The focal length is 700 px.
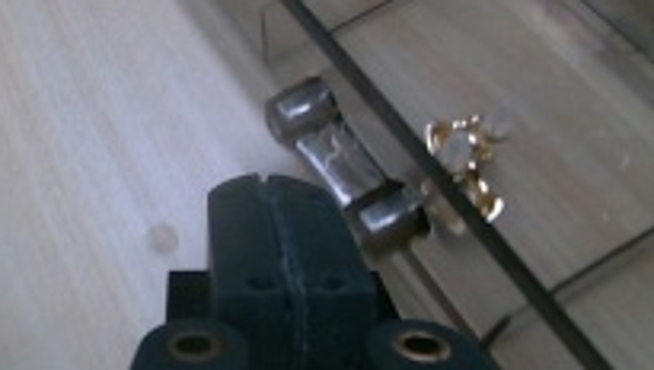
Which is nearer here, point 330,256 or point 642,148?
point 330,256

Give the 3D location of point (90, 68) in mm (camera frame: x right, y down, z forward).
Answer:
(-52, -26, 145)

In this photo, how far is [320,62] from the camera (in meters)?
0.149

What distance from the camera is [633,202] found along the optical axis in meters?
0.137

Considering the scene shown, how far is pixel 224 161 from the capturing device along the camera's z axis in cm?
13.6

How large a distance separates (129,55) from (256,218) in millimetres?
75

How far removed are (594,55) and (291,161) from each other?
0.067m

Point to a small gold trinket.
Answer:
(464, 161)

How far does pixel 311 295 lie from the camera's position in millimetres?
74

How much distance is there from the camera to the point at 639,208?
0.137 m

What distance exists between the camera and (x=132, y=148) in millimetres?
136

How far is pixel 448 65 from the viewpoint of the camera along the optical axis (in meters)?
0.151

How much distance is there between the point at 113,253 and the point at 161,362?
2.54 inches

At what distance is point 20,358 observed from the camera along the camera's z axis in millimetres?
113

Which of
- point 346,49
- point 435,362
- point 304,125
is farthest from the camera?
point 346,49

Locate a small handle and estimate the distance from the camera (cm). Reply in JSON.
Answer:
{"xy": [342, 170], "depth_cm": 11.9}

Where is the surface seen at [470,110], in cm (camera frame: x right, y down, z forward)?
(2.8, -1.5, 14.6)

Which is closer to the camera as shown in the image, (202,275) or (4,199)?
(202,275)
